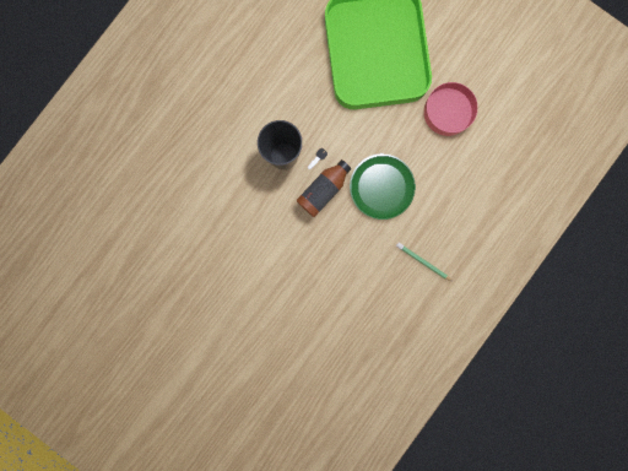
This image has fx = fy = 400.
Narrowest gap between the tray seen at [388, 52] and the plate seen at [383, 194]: 4.2 in
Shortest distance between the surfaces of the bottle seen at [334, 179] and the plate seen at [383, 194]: 0.4 in
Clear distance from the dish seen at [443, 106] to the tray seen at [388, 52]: 0.4 in
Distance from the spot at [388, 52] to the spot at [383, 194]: 12.2 in
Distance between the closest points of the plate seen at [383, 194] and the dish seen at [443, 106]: 3.7 in
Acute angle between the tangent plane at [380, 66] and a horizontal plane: 0 degrees
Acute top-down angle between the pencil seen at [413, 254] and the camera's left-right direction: 34 degrees
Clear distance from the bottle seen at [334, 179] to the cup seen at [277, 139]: 2.1 in
